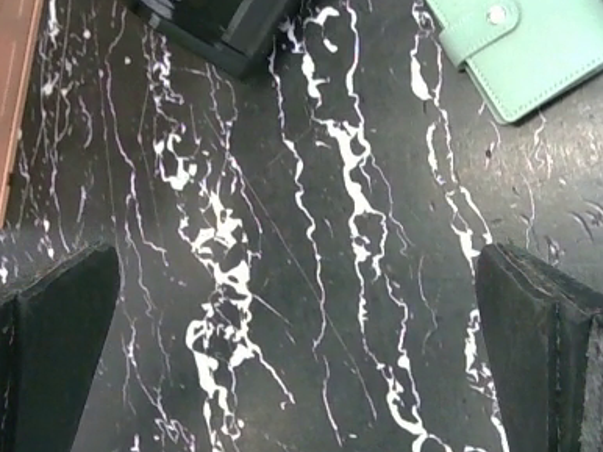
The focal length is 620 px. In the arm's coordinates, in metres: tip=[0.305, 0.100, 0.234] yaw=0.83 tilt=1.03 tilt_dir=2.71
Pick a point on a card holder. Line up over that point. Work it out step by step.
Card holder: at (524, 21)
Where the gripper would land: (480, 241)
Error right in the picture ≈ 0.030 m
Error up in the picture ≈ 0.117 m
Picture right, in the arm's axes = (cos(yaw), sin(yaw)) = (cos(0.83), sin(0.83)) = (0.675, 0.738)
Picture up, in the arm's axes = (-sin(yaw), cos(yaw)) = (-0.738, 0.675)
Move = error right × picture right + error up × picture up = 0.030 × (0.675, 0.738) + 0.117 × (-0.738, 0.675) = (-0.066, 0.101) m
Target = tip + move = (0.305, 0.100) + (-0.066, 0.101) = (0.239, 0.201) m
Length of the move = √((-0.066)² + 0.101²) = 0.121 m
Lined up already (within 0.02 m)? 0.121 ≥ 0.02, so no
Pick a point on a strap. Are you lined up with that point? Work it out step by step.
Strap: at (475, 30)
Where the gripper would land: (480, 241)
Error right in the picture ≈ 0.004 m
Error up in the picture ≈ 0.115 m
Picture right, in the arm's axes = (cos(yaw), sin(yaw)) = (cos(0.83), sin(0.83)) = (0.675, 0.738)
Picture up, in the arm's axes = (-sin(yaw), cos(yaw)) = (-0.738, 0.675)
Move = error right × picture right + error up × picture up = 0.004 × (0.675, 0.738) + 0.115 × (-0.738, 0.675) = (-0.082, 0.081) m
Target = tip + move = (0.305, 0.100) + (-0.082, 0.081) = (0.223, 0.181) m
Length of the move = √((-0.082)² + 0.081²) = 0.115 m
Lined up (within 0.02 m)? 0.115 ≥ 0.02, so no
